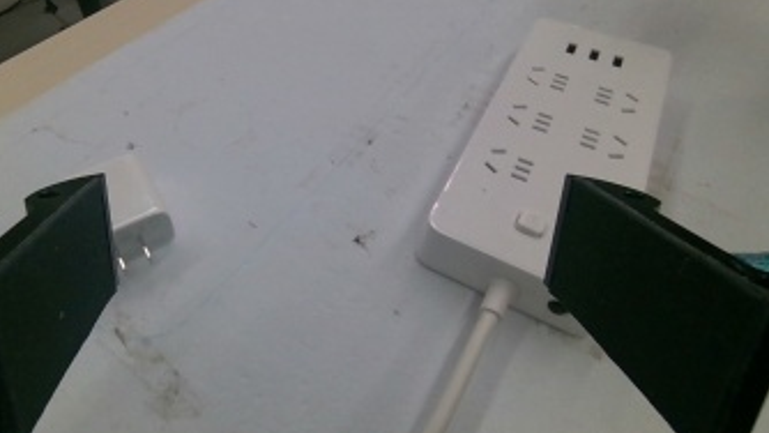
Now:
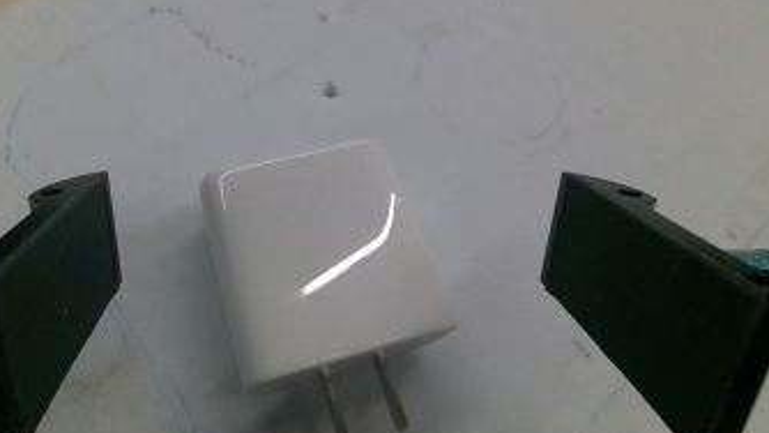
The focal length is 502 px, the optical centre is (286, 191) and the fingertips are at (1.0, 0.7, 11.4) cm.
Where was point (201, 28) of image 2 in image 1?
[60, 132]
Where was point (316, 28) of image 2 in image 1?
[122, 119]
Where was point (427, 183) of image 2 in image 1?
[179, 173]
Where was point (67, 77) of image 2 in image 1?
out of view
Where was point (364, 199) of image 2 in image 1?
[128, 181]
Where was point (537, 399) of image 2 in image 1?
[229, 248]
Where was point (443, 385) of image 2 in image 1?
[181, 250]
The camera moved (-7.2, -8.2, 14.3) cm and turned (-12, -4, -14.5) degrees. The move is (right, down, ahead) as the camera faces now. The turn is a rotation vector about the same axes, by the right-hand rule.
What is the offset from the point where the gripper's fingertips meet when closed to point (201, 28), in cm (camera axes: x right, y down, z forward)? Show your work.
Same point in image 1: (60, 132)
Lens distortion: small
With the camera's turn undone = (60, 132) rotated by (12, 4, 14.5) degrees = (125, -28)
Disparity in x = 125 − 201 = -76 px
Pixels from centre = 125 − 286 = -161 px
Depth = (focal length × move right − pixels from centre × move ahead) ÷ disparity = (502 × (-7.2) − (-161) × 14.3) ÷ (-76) = (-3614.4 − (-2302.3)) ÷ (-76) = -1312.1 ÷ (-76) = 17.3 cm
Right of the camera = (x − centre x) × depth ÷ focal length = (201 − 286) × 17.3 ÷ 502 = -2.9 cm
Down from the camera = (y − centre y) × depth ÷ focal length = (28 − 191) × 17.3 ÷ 502 = -5.6 cm
From the fingertips = (right, down, depth) − fingertips = (-2.9, -5.6, 17.3) − (1.0, 0.7, 11.4) = (-3.9, -6.3, 5.9) cm
Between the fingers? no
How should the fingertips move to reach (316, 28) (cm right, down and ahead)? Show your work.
Same point in image 1: (122, 119)
Lens distortion: small
With the camera's turn undone = (122, 119) rotated by (12, 4, 14.5) degrees = (189, -27)
Disparity in x = 189 − 316 = -127 px
Pixels from centre = 189 − 286 = -97 px
Depth = (focal length × move right − pixels from centre × move ahead) ÷ disparity = (502 × (-7.2) − (-97) × 14.3) ÷ (-127) = (-3614.4 − (-1387.1)) ÷ (-127) = -2227.3 ÷ (-127) = 17.5 cm
Right of the camera = (x − centre x) × depth ÷ focal length = (316 − 286) × 17.5 ÷ 502 = 1.0 cm
Down from the camera = (y − centre y) × depth ÷ focal length = (28 − 191) × 17.5 ÷ 502 = -5.7 cm
From the fingertips = (right, down, depth) − fingertips = (1.0, -5.7, 17.5) − (1.0, 0.7, 11.4) = (0.0, -6.4, 6.1) cm
Between the fingers? no
